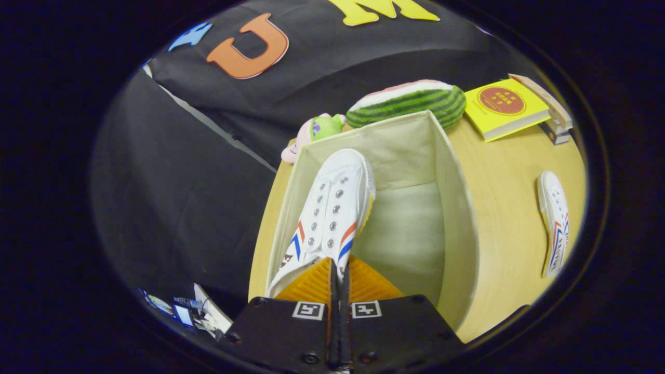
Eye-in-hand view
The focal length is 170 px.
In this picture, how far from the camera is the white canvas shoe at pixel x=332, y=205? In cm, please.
I'd say 14.6cm.
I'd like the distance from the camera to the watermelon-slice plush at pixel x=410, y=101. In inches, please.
The camera is 9.6in from the watermelon-slice plush at pixel x=410, y=101.
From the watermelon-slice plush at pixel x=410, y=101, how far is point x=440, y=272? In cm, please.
approx 33.4cm
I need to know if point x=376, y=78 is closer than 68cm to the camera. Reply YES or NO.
YES
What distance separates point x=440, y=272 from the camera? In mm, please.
I'd say 184mm.
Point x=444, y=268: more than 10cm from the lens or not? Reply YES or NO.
YES
